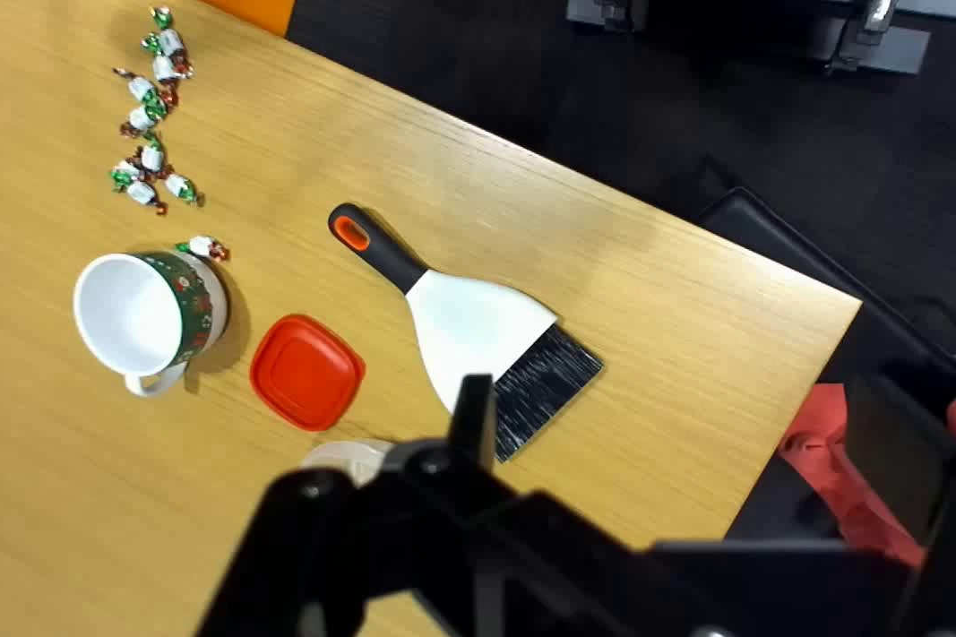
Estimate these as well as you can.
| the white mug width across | 5.4 in |
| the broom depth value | 25.5 in |
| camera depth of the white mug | 27.2 in |
